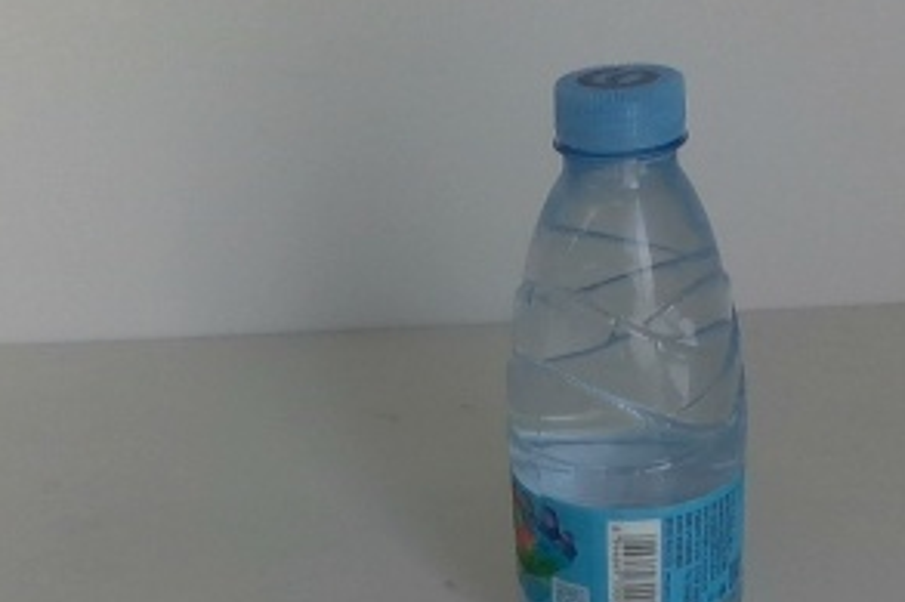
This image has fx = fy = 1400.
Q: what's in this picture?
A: a clear plastic bottle with a blue lid and a blue label stands on a pale surface in front of a plain, light wall.
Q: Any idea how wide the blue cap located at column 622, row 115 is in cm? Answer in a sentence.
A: Measured across, the blue cap located at column 622, row 115 comes to 3.0 cm.
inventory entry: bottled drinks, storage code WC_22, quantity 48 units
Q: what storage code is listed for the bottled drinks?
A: WC_22
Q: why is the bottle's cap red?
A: it's not red, it's blue
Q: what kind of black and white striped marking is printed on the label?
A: barcode
